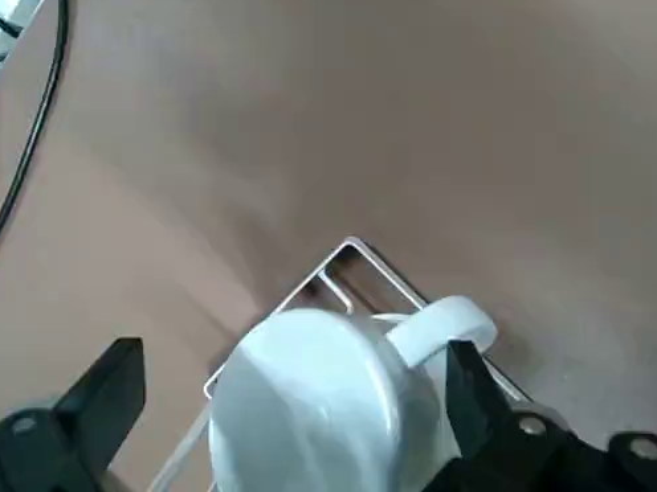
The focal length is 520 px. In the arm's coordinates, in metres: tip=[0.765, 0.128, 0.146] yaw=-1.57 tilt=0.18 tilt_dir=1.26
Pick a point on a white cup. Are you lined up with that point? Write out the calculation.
White cup: pixel (327, 406)
Spot straight below the gripper: (298, 348)
Error right in the picture ≈ 0.012 m
Error up in the picture ≈ -0.009 m
Picture right, in the arm's axes = (cos(yaw), sin(yaw)) = (cos(-1.57), sin(-1.57)) = (0.001, -1.000)
Picture up, in the arm's axes = (-sin(yaw), cos(yaw)) = (1.000, 0.001)
Move = error right × picture right + error up × picture up = 0.012 × (0.001, -1.000) + (-0.009) × (1.000, 0.001) = (-0.009, -0.012) m
Goal = tip + move = (0.765, 0.128) + (-0.009, -0.012) = (0.756, 0.116) m
Length of the move = √((-0.009)² + (-0.012)²) = 0.015 m
Lined up (within 0.02 m)? 0.015 < 0.02, so yes
